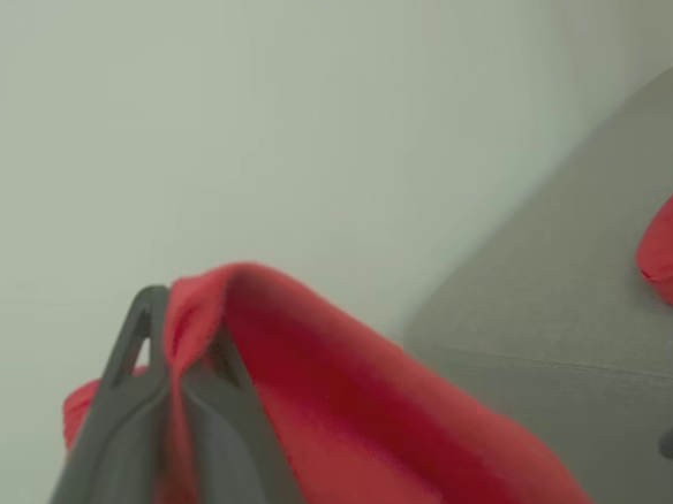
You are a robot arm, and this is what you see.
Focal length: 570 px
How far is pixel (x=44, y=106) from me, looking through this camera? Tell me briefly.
The depth is 41.9 cm.
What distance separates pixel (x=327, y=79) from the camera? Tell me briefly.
Looks like 67.0 cm.
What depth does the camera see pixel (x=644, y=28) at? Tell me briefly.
Estimated at 127.7 cm.
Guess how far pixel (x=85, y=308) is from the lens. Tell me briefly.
Maybe 46.5 cm.
